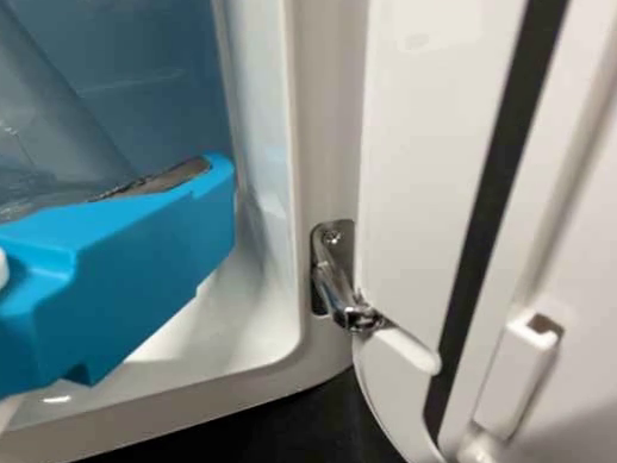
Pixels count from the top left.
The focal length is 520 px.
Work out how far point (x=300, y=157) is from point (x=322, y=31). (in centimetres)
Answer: 2.9 cm
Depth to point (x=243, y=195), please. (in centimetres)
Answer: 20.4 cm
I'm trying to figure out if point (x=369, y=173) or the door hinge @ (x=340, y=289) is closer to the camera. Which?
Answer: Point (x=369, y=173)
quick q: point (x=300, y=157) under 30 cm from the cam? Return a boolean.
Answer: True
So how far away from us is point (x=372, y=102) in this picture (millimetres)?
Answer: 103 mm
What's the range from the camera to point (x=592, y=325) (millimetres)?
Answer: 92 mm
